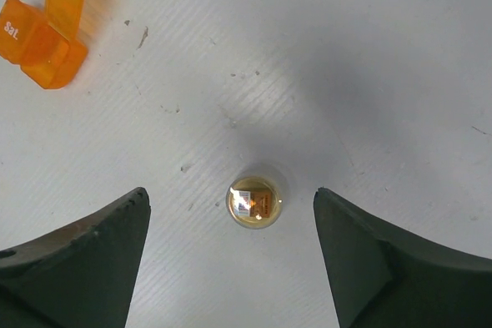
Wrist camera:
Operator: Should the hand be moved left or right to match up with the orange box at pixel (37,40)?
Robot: Left, no doubt.
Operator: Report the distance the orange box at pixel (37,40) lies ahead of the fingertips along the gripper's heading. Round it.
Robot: 12 cm forward.
